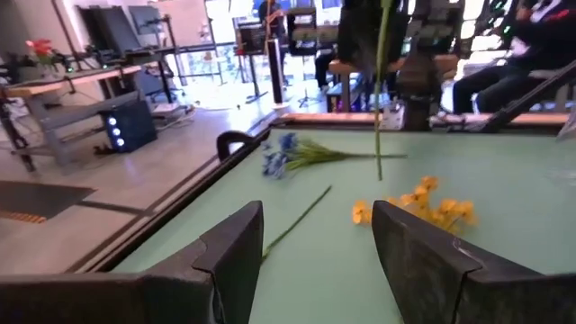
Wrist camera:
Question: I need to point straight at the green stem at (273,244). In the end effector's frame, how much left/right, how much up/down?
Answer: 0.035 meters left / 0.178 meters down

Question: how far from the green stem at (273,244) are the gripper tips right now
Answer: 0.297 meters

